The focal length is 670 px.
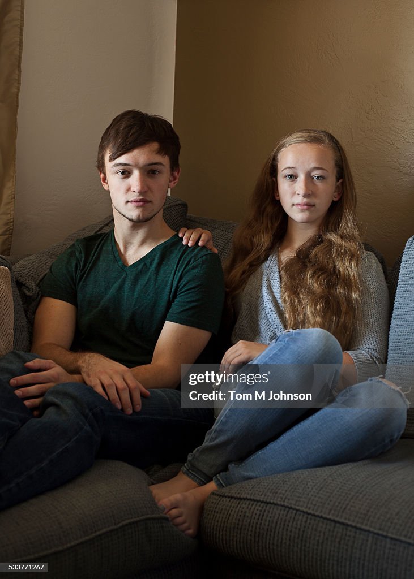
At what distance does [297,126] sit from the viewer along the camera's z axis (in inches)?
97.9

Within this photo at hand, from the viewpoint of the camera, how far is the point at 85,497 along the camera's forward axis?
3.92 ft

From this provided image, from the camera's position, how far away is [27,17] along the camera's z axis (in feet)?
7.52

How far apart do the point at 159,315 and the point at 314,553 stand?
2.63ft

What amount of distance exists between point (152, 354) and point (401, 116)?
1.20m

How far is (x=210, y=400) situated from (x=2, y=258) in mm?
708

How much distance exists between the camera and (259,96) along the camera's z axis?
259cm

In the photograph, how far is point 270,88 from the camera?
8.39ft

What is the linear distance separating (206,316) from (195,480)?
0.47 m

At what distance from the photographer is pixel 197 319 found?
174 centimetres

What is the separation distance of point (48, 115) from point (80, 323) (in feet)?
3.02

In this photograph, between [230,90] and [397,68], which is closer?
[397,68]

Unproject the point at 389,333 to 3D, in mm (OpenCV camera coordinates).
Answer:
(483, 116, 1768)

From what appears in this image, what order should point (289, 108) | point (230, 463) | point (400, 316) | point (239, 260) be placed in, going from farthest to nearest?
point (289, 108) → point (239, 260) → point (400, 316) → point (230, 463)

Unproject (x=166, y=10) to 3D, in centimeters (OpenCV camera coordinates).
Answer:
(-17, -117, 280)

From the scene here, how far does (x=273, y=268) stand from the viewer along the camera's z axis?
1943mm

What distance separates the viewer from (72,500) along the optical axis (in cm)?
118

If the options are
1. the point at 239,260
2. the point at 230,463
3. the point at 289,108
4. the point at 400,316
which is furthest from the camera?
the point at 289,108

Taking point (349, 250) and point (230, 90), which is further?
point (230, 90)

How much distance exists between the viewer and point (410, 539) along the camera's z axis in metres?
1.11

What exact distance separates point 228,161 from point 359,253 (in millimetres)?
995

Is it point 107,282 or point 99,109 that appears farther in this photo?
point 99,109

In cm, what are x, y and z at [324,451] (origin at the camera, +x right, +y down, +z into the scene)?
(24, 33, 136)
